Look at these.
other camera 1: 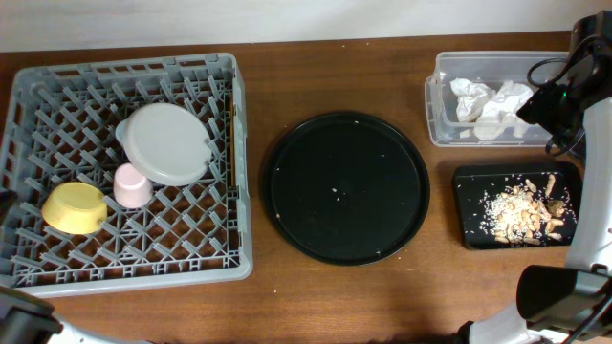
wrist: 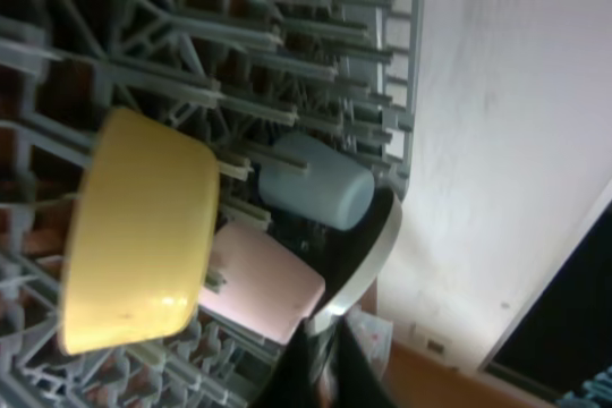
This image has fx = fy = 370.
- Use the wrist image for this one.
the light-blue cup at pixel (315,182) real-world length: 100 millimeters
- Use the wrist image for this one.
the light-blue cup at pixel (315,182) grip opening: 66 millimeters
